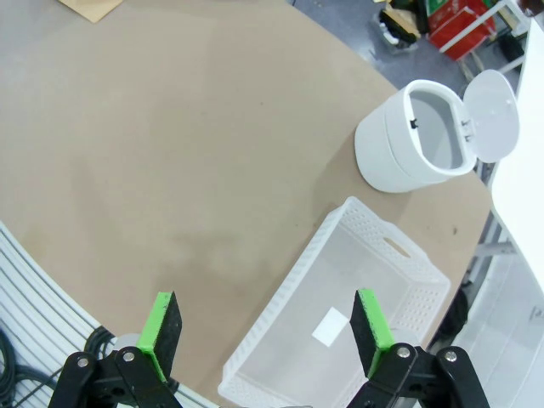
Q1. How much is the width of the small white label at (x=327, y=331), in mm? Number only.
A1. 50

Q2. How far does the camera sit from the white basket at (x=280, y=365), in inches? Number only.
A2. 15.8

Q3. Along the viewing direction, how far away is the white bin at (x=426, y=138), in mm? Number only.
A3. 440

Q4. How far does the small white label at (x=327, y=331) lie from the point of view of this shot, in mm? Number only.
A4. 423

